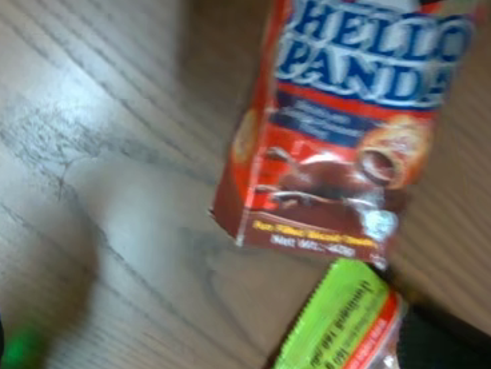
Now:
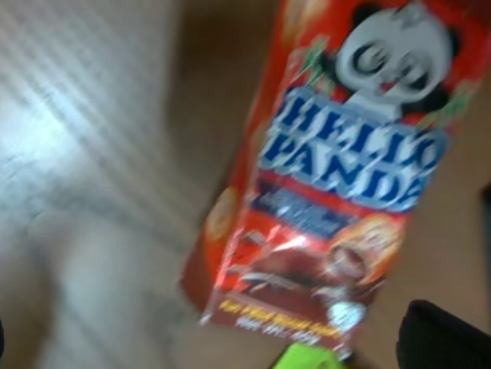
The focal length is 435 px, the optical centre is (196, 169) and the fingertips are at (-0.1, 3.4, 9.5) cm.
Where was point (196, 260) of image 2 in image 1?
[225, 187]
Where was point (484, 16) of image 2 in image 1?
out of view
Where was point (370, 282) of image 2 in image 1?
[401, 187]
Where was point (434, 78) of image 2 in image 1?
out of view
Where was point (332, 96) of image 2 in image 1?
out of view
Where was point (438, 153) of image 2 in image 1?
[463, 43]
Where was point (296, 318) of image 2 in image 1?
[330, 232]
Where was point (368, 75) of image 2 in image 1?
out of view
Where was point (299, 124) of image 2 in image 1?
[313, 30]
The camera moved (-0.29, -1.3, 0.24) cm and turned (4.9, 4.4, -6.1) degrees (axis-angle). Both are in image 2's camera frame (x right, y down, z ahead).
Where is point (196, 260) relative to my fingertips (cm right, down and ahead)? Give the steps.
Same point in image 1: (225, 187)
Lens distortion: small
Without the rotation = (225, 187) rotated by (-4.9, -4.4, 6.1) degrees = (188, 226)
Shift in y = 226 - 260 = -34 px
Pixels from centre = 226 - 169 = 57 px
Depth = (focal length * move down - pixels from centre * move ahead) / shift = (435 * (-1.3) - 57 * 0.24) / (-34) = (-565.5 - 13.68) / (-34) = -579.18 / (-34) = 17.0 cm
Right of the camera = (x - centre x) * depth / focal length = (196 - 196) * 17.0 / 435 = 0.0 cm
Down from the camera = (y - centre y) * depth / focal length = (260 - 169) * 17.0 / 435 = 3.6 cm
Offset = (right, down, depth) - fingertips = (0.0, 3.6, 17.0) - (-0.1, 3.4, 9.5) = (0.1, 0.2, 7.5) cm
Would closing now pinch that exact spot? no
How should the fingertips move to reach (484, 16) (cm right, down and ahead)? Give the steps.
Same point in image 1: out of view, so can't triangulate
Estimated depth: about 11.7 cm
Right of the camera: about 7.9 cm
Down from the camera: about -4.2 cm
Offset = (right, down, depth) - fingertips = (7.9, -4.2, 11.7) - (-0.1, 3.4, 9.5) = (8.0, -7.6, 2.2) cm
Would closing now pinch that exact spot? no
